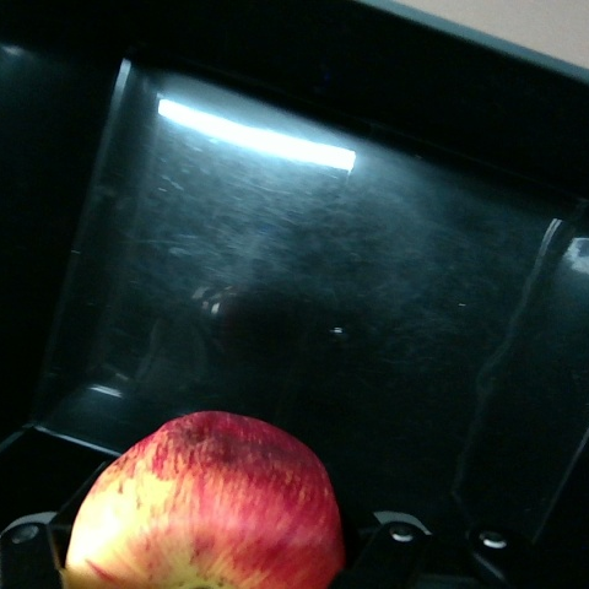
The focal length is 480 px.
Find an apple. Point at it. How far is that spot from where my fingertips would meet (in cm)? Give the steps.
Where the fingertips would meet: at (221, 479), depth ≈ 16.4 cm
Apple: at (211, 511), depth ≈ 10.0 cm
Ahead = object depth - fingertip depth = 10.0 - 16.4 = -6.4 cm
Right of the fingertips ≈ 0.2 cm
Down from the fingertips ≈ -1.8 cm
Straight-line distance = √(ahead² + right² + down²) = √((-6.4)² + 0.2² + (-1.8)²) = 6.7 cm
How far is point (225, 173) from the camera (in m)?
0.245
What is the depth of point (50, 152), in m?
0.203
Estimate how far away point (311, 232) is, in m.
0.248
